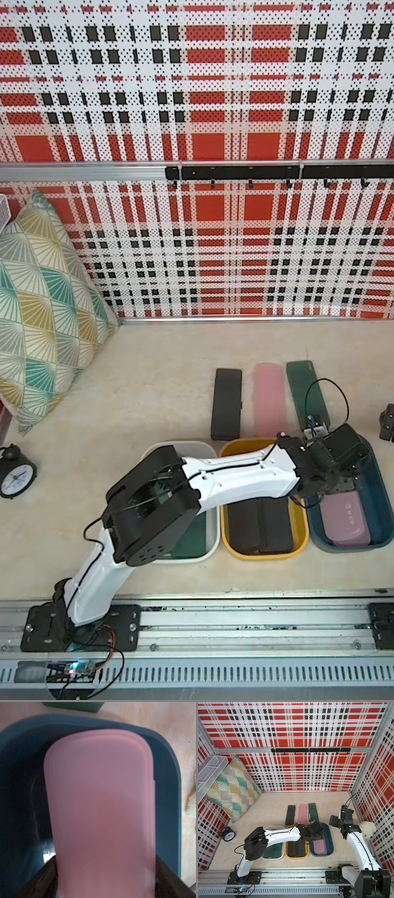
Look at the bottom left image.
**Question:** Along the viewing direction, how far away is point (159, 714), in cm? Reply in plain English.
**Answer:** It's about 17.5 cm away.

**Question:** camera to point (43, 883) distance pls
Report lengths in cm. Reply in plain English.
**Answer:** Somewhere near 7.4 cm.

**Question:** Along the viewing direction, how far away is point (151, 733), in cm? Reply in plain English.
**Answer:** Its depth is about 9.2 cm.

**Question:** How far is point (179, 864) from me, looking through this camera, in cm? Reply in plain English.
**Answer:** Roughly 13.9 cm.

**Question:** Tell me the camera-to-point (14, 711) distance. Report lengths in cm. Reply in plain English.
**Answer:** Its depth is about 10.9 cm.

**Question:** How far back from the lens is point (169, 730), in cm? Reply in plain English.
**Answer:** Somewhere near 18.8 cm.

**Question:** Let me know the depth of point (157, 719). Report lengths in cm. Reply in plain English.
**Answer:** Close to 17.5 cm.

